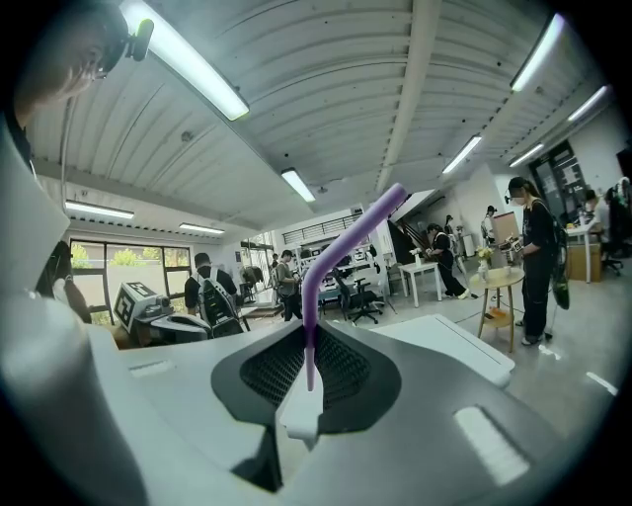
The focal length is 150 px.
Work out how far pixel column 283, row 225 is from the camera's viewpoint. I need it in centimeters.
461 cm
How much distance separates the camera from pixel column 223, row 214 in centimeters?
338 cm
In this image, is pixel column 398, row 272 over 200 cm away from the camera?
yes
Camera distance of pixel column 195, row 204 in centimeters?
250 cm
